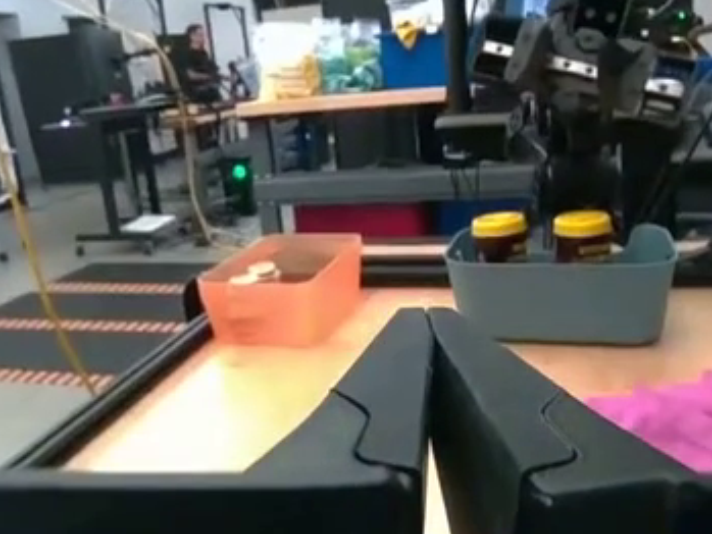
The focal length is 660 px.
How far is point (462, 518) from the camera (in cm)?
8.4
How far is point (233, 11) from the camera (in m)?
5.588
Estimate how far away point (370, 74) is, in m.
2.466
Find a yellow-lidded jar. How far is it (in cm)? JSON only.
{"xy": [498, 227], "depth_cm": 60.1}
